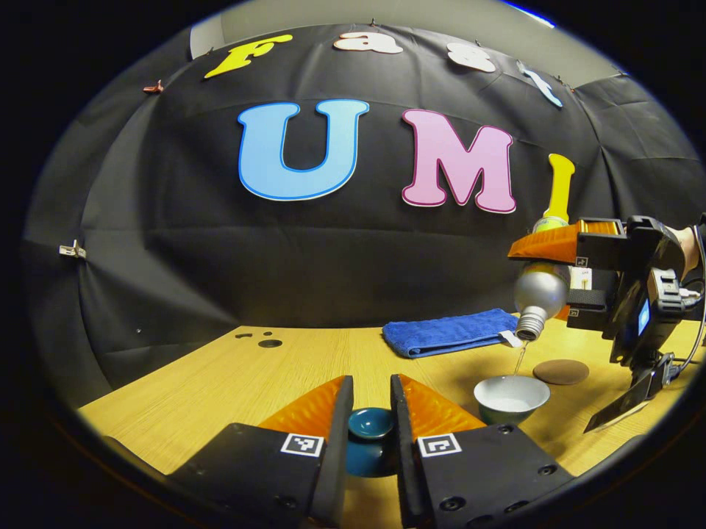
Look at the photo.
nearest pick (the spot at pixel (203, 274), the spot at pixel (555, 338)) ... spot at pixel (555, 338)
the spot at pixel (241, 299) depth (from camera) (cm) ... 56.3
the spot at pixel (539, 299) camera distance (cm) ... 16.1
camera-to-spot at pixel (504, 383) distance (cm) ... 18.0
